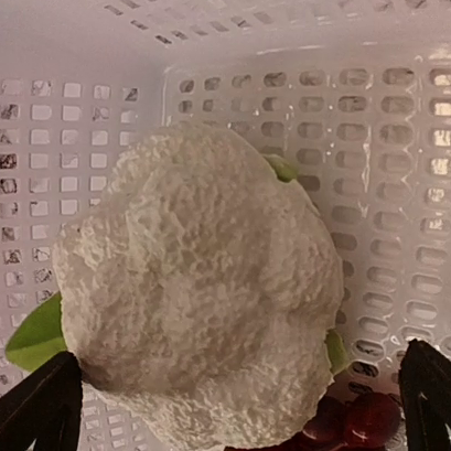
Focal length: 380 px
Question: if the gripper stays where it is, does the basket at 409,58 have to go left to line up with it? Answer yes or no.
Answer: Yes.

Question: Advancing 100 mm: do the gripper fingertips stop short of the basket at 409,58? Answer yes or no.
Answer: No.

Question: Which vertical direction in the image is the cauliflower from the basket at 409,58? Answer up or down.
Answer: Down.

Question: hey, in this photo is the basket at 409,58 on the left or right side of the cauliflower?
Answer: Right.

